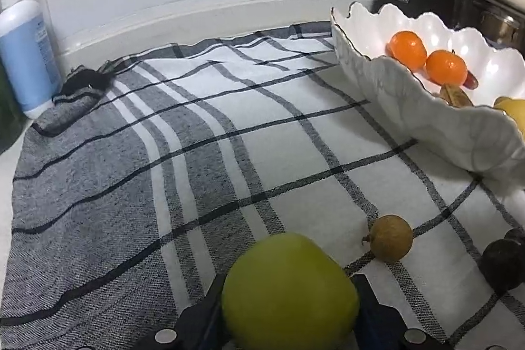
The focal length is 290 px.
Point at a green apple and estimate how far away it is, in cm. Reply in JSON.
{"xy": [289, 303], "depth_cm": 8.2}
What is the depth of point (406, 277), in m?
0.135
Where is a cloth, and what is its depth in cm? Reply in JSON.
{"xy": [212, 146], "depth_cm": 19.1}
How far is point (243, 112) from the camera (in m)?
0.218
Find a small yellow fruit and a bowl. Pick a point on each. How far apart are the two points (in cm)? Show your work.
Small yellow fruit: pixel (389, 238), depth ≈ 13.0 cm
Bowl: pixel (476, 137), depth ≈ 13.3 cm
Difference in the image plane ≈ 7.6 cm
Depth difference = 13.3 − 13.0 = 0.3 cm
Straight-line distance = √(difference in the image plane² + depth difference²) = √(7.6² + 0.3²) = 7.6 cm
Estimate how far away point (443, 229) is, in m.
0.156
